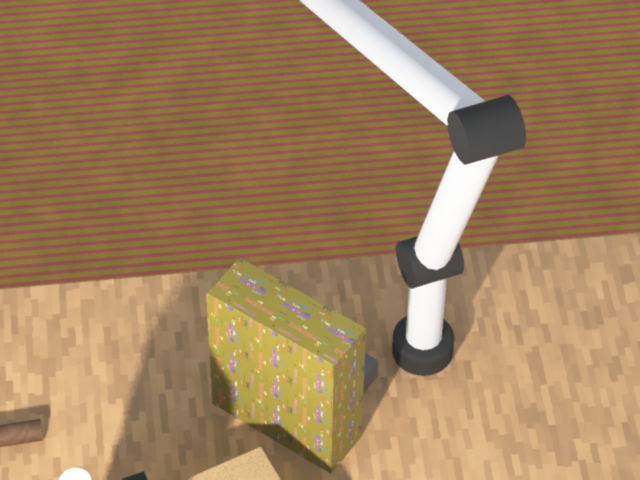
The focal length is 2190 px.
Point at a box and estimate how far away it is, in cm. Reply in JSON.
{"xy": [286, 364], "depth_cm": 233.0}
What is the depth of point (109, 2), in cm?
407.4
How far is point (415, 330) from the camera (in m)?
2.478
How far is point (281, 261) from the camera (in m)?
3.701
